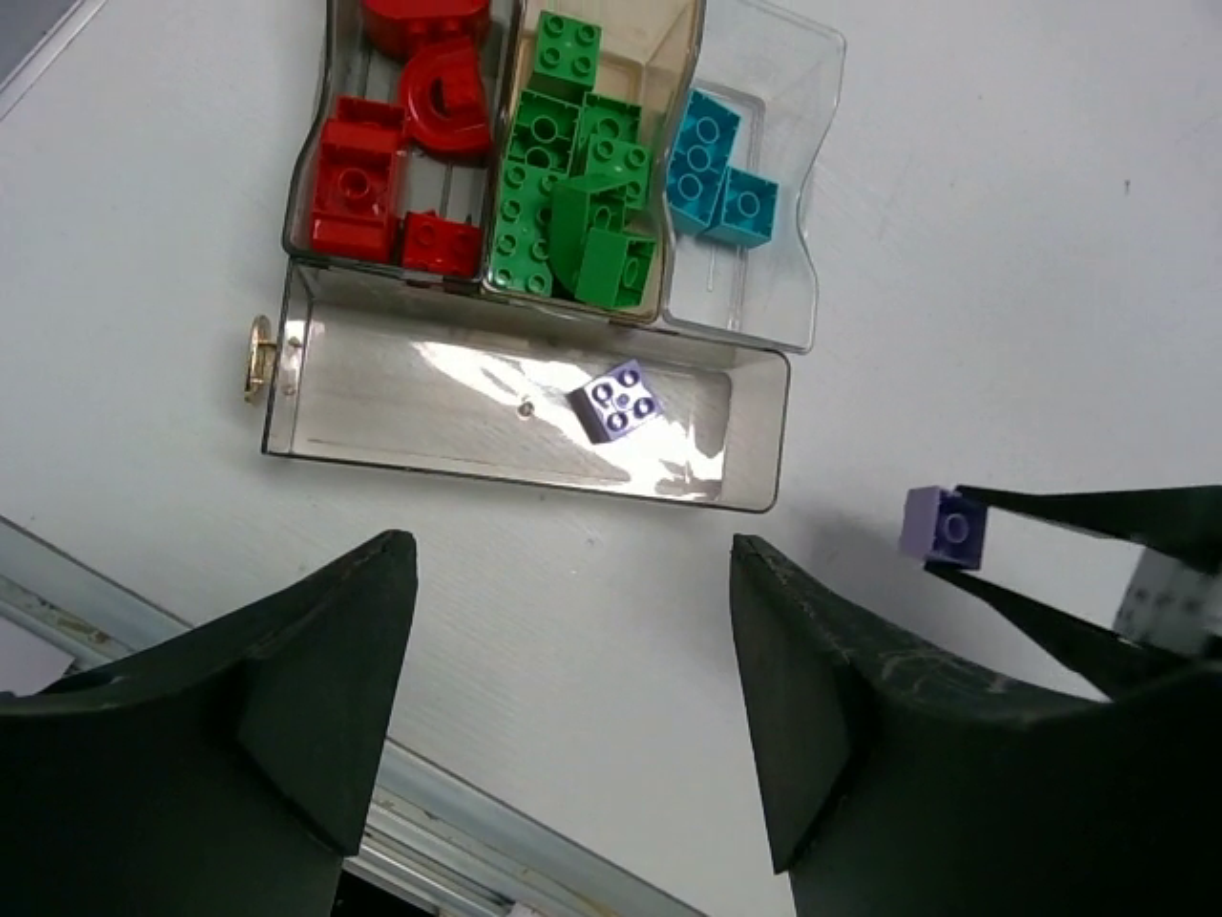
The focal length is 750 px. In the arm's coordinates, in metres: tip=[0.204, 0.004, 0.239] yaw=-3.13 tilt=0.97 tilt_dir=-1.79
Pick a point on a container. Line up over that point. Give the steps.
Container: at (392, 377)
Spot straight below the gripper: (441, 522)
Error right in the image ≈ -0.025 m
Error up in the image ≈ 0.070 m
Image right, in the arm's axes = (cos(yaw), sin(yaw)) = (cos(-3.13), sin(-3.13)) = (-1.000, -0.012)
Image up, in the arm's axes = (-sin(yaw), cos(yaw)) = (0.012, -1.000)
Move = error right × image right + error up × image up = -0.025 × (-1.000, -0.012) + 0.070 × (0.012, -1.000) = (0.026, -0.070) m
Target = tip + move = (0.204, 0.004) + (0.026, -0.070) = (0.230, -0.066) m
Length of the move = √(0.026² + (-0.070)²) = 0.075 m
Lined up before the move (within 0.02 m)? 0.075 ≥ 0.02, so no
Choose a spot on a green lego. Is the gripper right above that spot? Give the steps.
Green lego: at (566, 42)
Spot straight below the gripper: (441, 522)
Error right in the image ≈ 0.054 m
Error up in the image ≈ 0.234 m
Image right, in the arm's axes = (cos(yaw), sin(yaw)) = (cos(-3.13), sin(-3.13)) = (-1.000, -0.012)
Image up, in the arm's axes = (-sin(yaw), cos(yaw)) = (0.012, -1.000)
Move = error right × image right + error up × image up = 0.054 × (-1.000, -0.012) + 0.234 × (0.012, -1.000) = (-0.051, -0.235) m
Target = tip + move = (0.204, 0.004) + (-0.051, -0.235) = (0.153, -0.231) m
Length of the move = √((-0.051)² + (-0.235)²) = 0.240 m
Lined up (within 0.02 m)? 0.240 ≥ 0.02, so no
